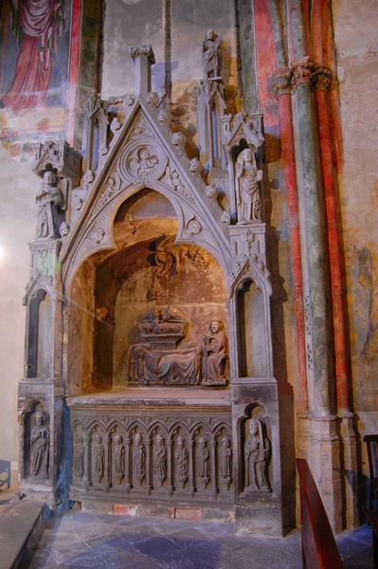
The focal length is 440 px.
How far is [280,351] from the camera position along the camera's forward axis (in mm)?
4773

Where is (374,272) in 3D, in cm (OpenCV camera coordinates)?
(206, -13, 483)

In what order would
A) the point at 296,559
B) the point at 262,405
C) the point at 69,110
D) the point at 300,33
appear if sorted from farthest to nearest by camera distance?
1. the point at 69,110
2. the point at 300,33
3. the point at 262,405
4. the point at 296,559

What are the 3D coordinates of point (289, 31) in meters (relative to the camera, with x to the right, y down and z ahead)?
(1.23, -3.10, 5.36)

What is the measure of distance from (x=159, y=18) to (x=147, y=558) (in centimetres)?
714

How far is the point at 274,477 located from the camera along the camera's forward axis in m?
4.32

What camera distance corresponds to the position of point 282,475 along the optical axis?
4.57m

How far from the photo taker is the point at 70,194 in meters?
5.52

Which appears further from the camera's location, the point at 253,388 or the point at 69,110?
the point at 69,110

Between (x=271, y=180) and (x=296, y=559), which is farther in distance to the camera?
(x=271, y=180)

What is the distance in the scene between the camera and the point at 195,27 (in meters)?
6.59

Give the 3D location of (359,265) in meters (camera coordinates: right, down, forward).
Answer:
(1.90, -0.22, 4.86)

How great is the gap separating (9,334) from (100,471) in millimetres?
2320

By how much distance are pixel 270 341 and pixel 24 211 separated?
3.94 meters

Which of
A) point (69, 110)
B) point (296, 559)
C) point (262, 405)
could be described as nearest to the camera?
point (296, 559)

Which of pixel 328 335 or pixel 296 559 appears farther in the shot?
pixel 328 335

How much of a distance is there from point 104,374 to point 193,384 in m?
1.30

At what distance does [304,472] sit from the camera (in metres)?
2.94

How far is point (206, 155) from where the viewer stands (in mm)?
5441

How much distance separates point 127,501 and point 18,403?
5.48 feet

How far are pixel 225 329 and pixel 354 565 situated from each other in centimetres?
305

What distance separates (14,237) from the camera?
6.14 m

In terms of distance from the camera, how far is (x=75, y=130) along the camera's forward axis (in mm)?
6352
